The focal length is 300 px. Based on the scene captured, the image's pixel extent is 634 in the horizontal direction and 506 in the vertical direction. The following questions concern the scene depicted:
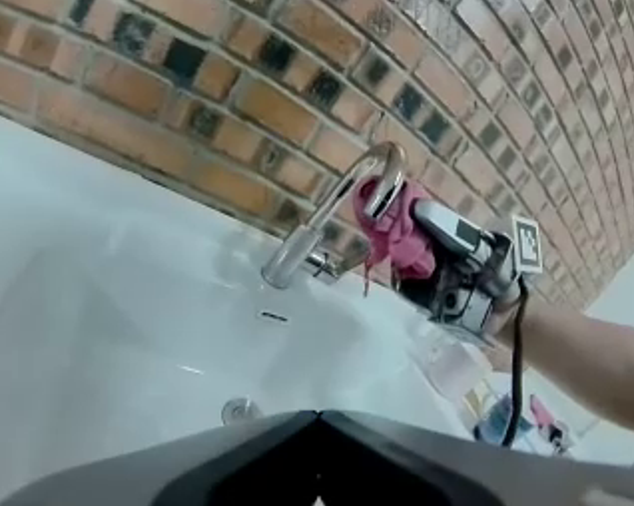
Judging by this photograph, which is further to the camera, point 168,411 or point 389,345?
point 389,345

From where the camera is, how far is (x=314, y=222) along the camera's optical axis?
415mm

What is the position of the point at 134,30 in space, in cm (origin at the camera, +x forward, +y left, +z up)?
(28.1, 21.8, 27.2)

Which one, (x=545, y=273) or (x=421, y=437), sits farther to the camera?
(x=545, y=273)

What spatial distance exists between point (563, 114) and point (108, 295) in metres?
0.865

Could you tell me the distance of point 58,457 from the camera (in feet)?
0.719

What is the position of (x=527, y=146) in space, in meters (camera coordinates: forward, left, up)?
(0.522, -0.424, 0.215)

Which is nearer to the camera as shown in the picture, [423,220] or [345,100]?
[423,220]

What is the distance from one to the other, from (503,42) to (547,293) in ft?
2.632

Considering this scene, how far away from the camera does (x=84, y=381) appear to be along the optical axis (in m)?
0.284

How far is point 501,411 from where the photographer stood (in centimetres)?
42.4

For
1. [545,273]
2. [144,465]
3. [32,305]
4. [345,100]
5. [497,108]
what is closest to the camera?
[144,465]

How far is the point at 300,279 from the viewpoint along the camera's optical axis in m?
0.498

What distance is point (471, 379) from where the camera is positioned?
0.485m

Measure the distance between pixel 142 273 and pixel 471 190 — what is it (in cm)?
57.9

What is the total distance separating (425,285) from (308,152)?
252mm

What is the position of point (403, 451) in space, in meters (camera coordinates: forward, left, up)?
(0.070, -0.023, -0.053)

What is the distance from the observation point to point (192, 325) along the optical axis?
382 mm

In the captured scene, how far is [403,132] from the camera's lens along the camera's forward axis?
0.450m

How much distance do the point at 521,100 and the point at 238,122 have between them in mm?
501

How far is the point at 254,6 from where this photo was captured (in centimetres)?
30.5

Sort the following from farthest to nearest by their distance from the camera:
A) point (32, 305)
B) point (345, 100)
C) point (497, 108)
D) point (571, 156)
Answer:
point (571, 156)
point (497, 108)
point (345, 100)
point (32, 305)

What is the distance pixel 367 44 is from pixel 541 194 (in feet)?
1.735
